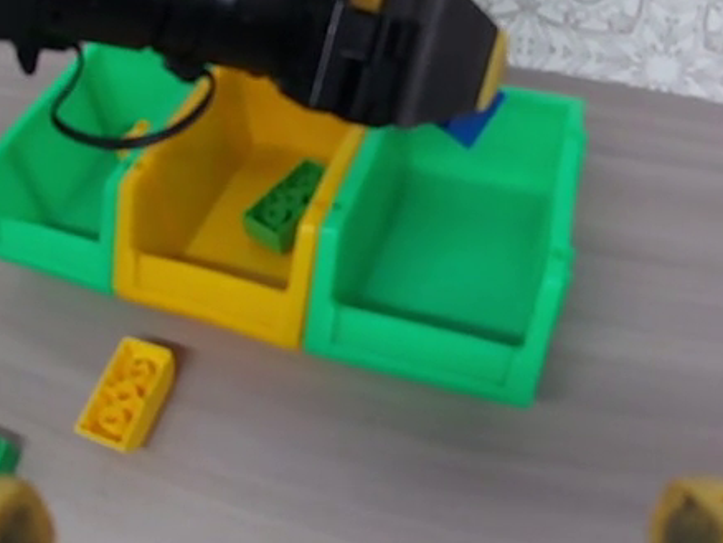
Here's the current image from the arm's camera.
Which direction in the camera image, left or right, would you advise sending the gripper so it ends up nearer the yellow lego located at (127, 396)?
left

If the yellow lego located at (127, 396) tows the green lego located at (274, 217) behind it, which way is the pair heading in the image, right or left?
left

